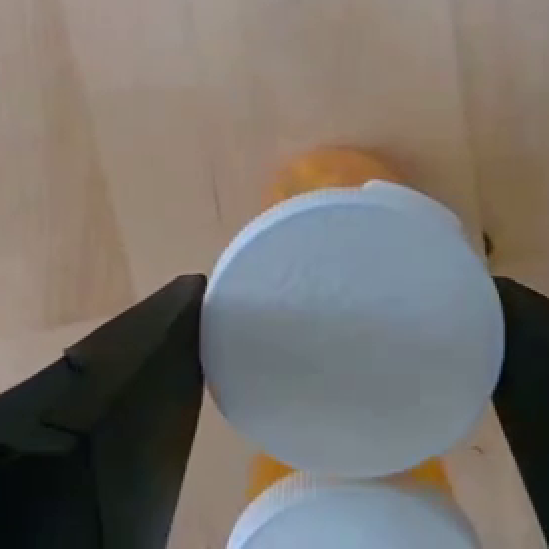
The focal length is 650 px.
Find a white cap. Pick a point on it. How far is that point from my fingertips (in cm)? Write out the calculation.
Where the fingertips would meet: at (356, 308), depth ≈ 11.0 cm
White cap: at (353, 327), depth ≈ 8.8 cm
Ahead = object depth - fingertip depth = 8.8 - 11.0 = -2.2 cm
Right of the fingertips ≈ -0.2 cm
Down from the fingertips ≈ -0.1 cm
Total distance = sqrt(ahead^2 + right^2 + down^2) = sqrt((-2.2)^2 + (-0.2)^2 + (-0.1)^2) = 2.2 cm
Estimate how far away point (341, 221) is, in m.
0.086
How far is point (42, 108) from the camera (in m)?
0.151
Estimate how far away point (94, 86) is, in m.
0.150
